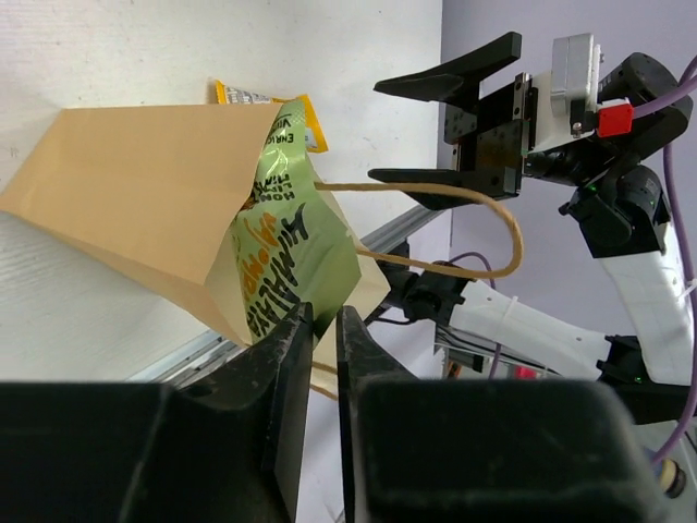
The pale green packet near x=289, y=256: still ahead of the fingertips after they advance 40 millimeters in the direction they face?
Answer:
No.
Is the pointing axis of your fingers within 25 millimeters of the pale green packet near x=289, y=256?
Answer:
Yes.
